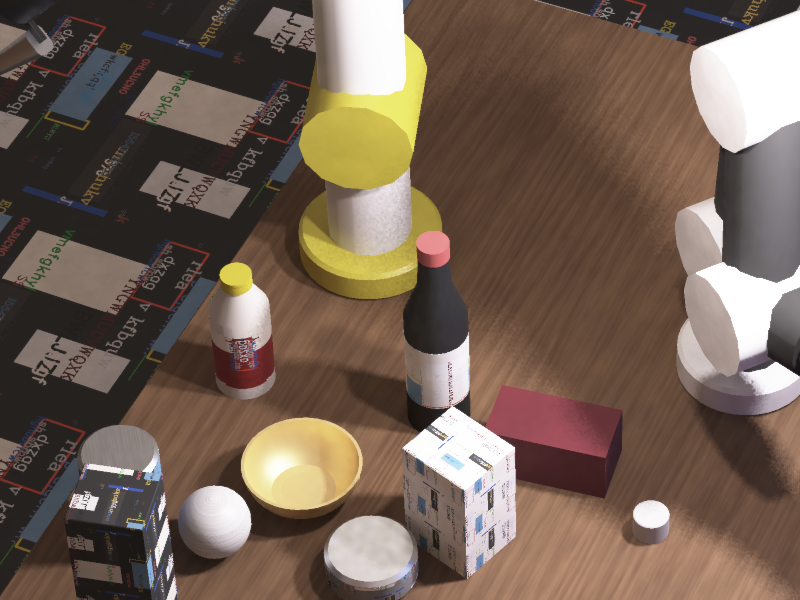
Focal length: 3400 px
Is the bottle @ x=435, y=337 out past 5.7 feet from the camera?

yes

How far into the scene is the block @ x=559, y=439, counting from the camera (feet)? Just the number.

10.3

Estimate the distance between the camera and the spot at x=229, y=315. (Unit: feet) Just the number.

10.4

What's the camera depth reading for the spot at x=283, y=505 (feet)? Just the number.

10.3

Estimate the camera's range to the spot at x=772, y=66. (Unit: feet) Just the number.

9.6

Tell me the distance between the camera and the can @ x=371, y=559. (Unit: feet) Just the number.

10.0

Compute the depth of the cylinder @ x=650, y=522 in camera coordinates. (Unit: feet) Just the number.

10.2

